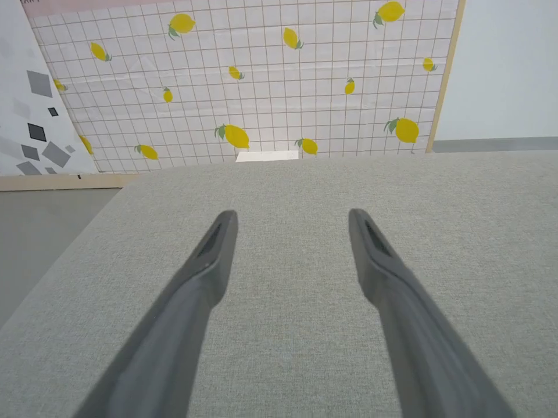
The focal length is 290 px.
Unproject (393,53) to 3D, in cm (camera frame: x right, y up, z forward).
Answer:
(34.0, 46.7, 82.3)

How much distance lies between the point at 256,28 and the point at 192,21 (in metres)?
0.187

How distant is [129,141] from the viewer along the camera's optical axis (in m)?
1.035

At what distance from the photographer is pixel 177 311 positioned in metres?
0.070

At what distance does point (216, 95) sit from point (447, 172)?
2.446ft

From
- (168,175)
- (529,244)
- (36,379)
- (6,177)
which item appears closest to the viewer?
(36,379)

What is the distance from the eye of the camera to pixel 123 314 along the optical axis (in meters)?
0.280

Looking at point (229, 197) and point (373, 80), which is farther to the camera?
point (373, 80)

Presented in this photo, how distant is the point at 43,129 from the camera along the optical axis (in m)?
1.014

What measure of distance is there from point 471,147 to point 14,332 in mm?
1470

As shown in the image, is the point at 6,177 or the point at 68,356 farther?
the point at 6,177

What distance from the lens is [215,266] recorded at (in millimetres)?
85

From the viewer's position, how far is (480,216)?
13.33 inches

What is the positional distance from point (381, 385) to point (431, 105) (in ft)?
3.095

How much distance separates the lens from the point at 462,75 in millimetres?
1015

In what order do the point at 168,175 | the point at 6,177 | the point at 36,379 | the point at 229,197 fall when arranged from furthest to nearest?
the point at 6,177, the point at 168,175, the point at 229,197, the point at 36,379

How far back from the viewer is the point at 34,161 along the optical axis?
110.4cm

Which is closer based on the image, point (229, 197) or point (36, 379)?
point (36, 379)

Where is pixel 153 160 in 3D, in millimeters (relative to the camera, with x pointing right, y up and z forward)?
(-480, 187, 1081)

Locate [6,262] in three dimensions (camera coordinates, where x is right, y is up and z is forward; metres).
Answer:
(-0.882, -0.175, 0.895)

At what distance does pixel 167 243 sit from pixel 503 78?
129.3cm

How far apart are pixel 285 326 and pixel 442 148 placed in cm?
122.3

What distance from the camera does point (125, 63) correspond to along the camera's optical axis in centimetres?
86.8
